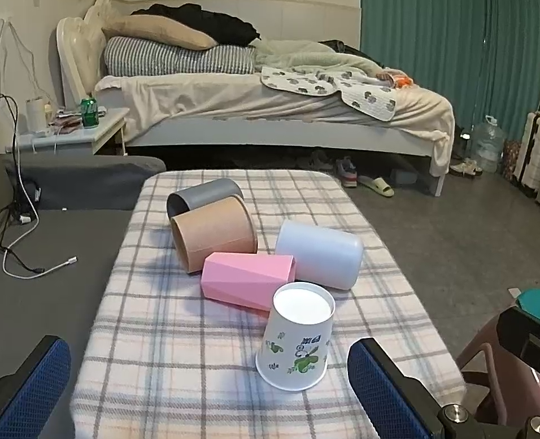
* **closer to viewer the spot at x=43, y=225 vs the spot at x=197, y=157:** the spot at x=43, y=225
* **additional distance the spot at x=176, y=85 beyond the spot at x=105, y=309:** 122 cm
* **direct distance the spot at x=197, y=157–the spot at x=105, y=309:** 174 cm
